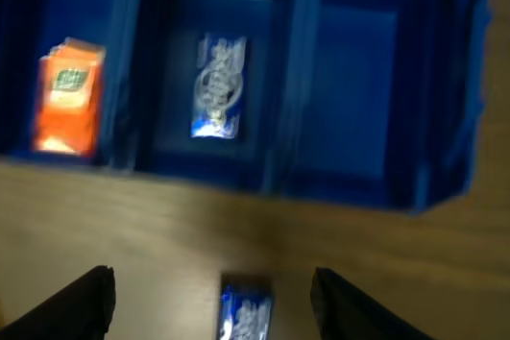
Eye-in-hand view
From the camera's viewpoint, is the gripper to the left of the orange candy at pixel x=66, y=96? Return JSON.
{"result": false}
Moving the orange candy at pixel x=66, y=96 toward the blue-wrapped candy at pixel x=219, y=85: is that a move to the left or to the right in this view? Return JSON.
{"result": "right"}
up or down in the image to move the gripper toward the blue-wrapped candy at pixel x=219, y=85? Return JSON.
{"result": "up"}
